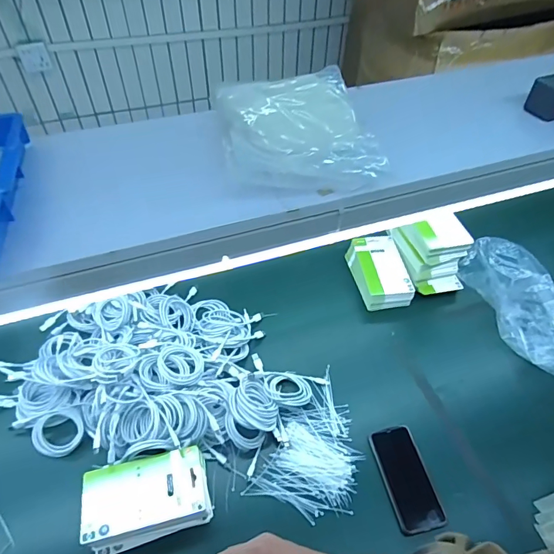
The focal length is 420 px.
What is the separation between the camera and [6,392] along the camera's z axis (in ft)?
2.584

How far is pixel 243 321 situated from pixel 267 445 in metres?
0.262

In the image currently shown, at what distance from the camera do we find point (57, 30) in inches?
51.23

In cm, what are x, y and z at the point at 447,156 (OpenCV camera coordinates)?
(37.2, -26.3, 91.7)

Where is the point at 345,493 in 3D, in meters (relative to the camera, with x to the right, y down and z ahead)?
(0.112, 0.354, 0.687)

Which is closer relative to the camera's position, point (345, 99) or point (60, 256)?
point (60, 256)

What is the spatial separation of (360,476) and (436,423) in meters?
0.182

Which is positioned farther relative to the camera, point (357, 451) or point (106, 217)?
point (357, 451)

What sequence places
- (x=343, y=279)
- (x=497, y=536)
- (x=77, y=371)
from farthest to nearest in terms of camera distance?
(x=343, y=279), (x=77, y=371), (x=497, y=536)

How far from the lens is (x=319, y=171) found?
0.515 metres

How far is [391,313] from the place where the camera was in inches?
40.08

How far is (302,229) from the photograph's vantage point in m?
0.552

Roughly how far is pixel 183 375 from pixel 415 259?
55.1cm

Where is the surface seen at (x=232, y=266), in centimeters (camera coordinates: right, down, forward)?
(-11.1, -2.5, 104.1)

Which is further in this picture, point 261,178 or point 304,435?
point 304,435

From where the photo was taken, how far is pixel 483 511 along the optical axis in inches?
26.17

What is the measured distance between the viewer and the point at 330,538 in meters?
0.656

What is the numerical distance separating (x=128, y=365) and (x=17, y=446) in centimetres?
22.2

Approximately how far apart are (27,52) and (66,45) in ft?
0.387

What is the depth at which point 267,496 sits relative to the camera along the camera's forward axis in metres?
0.690

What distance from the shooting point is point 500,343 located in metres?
0.880

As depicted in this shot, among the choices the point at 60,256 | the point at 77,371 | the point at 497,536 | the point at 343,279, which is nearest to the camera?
the point at 60,256

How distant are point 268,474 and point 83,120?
4.590 feet
